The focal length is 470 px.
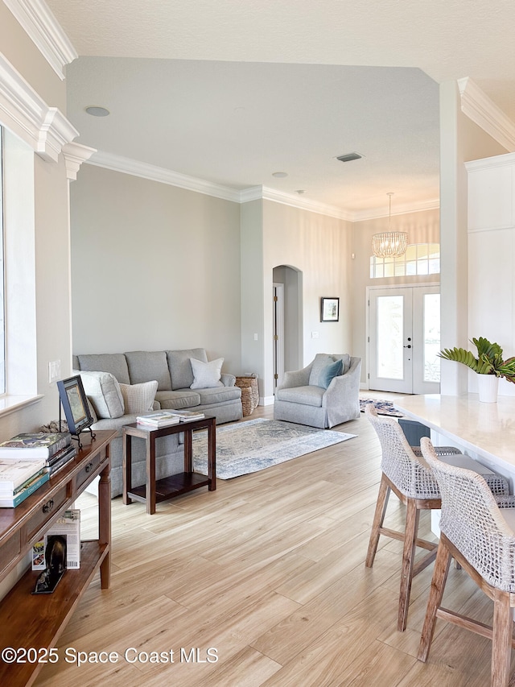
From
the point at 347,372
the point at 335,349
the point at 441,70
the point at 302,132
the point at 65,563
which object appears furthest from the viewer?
the point at 335,349

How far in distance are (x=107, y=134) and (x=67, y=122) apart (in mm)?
2822

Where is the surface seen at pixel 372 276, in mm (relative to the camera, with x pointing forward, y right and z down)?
(8789, 2134, -1243)

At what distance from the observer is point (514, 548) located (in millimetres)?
1437

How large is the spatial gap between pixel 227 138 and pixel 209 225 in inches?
78.1

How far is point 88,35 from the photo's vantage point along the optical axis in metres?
2.59

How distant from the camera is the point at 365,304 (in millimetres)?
8906

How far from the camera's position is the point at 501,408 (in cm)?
267

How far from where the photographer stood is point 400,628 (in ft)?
6.73

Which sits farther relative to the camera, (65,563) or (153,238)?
(153,238)

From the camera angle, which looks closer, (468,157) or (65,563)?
(65,563)

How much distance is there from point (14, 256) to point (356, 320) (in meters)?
7.44

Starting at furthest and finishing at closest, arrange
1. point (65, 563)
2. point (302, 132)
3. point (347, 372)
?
point (347, 372)
point (302, 132)
point (65, 563)

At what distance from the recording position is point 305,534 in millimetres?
3018

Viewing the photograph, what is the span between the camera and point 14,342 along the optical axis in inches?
91.0

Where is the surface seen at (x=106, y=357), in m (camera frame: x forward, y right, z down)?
(5.50, -1.76, 0.16)

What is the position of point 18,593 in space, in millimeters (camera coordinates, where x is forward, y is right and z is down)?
(1951, -986, 1034)

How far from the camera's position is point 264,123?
477 centimetres

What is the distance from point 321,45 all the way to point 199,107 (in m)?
1.95

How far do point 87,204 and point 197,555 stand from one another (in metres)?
4.35

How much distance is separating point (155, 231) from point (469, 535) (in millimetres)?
5618

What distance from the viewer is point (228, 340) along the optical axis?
743cm

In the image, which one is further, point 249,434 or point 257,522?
point 249,434
